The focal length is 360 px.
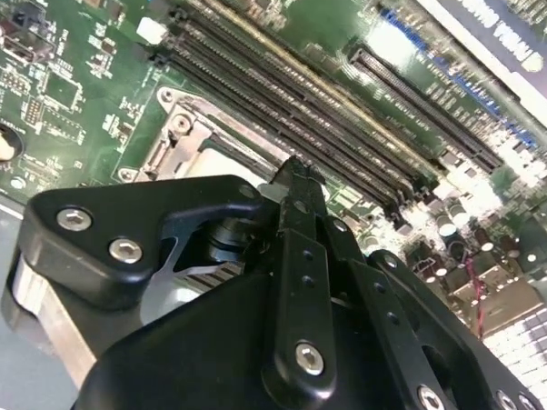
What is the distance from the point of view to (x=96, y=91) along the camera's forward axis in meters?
0.174

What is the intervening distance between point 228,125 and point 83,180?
9.6 cm

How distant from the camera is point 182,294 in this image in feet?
0.819

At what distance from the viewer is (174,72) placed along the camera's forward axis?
16.6 cm

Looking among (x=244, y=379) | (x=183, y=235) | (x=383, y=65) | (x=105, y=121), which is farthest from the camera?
(x=105, y=121)

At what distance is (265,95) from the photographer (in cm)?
16.5

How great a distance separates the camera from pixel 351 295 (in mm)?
92

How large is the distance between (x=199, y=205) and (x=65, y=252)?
0.116 feet

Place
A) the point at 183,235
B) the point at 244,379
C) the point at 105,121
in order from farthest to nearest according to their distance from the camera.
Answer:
the point at 105,121 > the point at 183,235 > the point at 244,379

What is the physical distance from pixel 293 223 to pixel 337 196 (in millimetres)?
95

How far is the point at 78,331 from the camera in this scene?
6.3 cm

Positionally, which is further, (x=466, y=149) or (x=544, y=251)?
(x=544, y=251)

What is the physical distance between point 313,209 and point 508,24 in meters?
0.073

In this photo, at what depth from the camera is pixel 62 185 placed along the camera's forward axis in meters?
0.211

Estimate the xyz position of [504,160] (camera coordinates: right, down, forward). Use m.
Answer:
(0.114, -0.022, 0.177)

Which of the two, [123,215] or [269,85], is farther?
[269,85]

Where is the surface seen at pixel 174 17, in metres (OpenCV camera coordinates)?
(-0.039, -0.073, 0.138)

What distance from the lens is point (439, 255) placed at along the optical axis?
0.700 feet

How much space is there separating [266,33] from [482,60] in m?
0.093

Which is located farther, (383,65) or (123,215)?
(383,65)

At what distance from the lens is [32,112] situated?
0.604 ft

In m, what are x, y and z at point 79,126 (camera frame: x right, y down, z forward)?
(-0.102, -0.041, 0.187)

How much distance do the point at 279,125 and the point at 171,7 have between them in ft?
0.222
